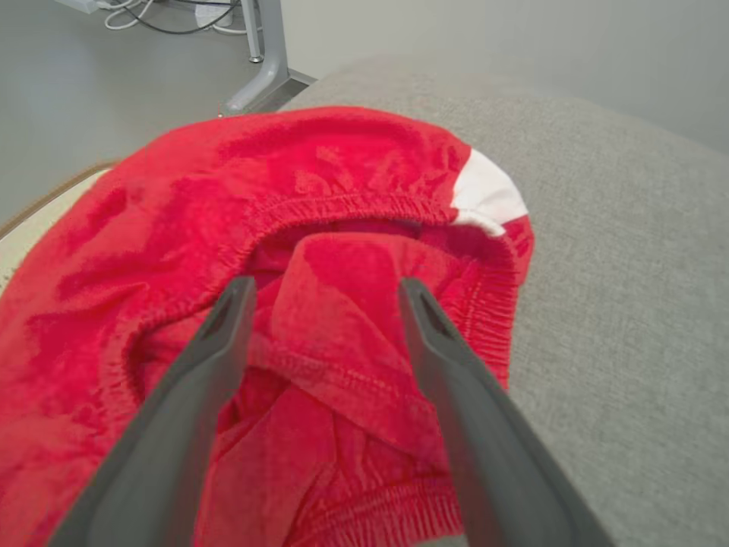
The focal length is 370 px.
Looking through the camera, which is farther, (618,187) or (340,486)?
(618,187)

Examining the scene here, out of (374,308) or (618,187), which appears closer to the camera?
(374,308)

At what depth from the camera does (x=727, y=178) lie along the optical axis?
0.762ft

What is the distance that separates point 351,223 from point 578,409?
11.8 cm

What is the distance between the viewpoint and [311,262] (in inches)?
5.81

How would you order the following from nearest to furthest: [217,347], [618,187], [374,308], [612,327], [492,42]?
[217,347]
[374,308]
[612,327]
[618,187]
[492,42]

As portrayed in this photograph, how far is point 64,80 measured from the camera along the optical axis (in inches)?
34.56

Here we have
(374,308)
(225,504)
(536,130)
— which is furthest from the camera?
(536,130)

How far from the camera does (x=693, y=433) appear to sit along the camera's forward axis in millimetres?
146

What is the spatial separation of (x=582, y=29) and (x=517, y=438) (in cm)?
55.4

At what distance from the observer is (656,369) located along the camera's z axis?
160 millimetres

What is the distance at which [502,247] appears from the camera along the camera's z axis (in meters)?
0.16

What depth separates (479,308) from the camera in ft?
0.52

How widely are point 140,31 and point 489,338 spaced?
1.42 metres

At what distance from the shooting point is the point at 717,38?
38.6 centimetres

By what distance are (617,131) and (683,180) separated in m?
0.06

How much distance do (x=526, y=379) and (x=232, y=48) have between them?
3.741ft

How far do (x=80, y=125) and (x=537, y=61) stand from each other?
0.93m

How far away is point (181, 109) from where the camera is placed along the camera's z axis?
849 millimetres

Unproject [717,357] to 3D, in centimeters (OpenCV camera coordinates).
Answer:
(14.9, 3.5, 16.2)

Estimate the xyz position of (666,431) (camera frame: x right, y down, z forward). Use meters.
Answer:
(0.115, 0.060, 0.147)

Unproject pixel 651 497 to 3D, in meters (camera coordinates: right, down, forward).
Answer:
(0.101, 0.079, 0.135)

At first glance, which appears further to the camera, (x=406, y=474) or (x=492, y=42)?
(x=492, y=42)
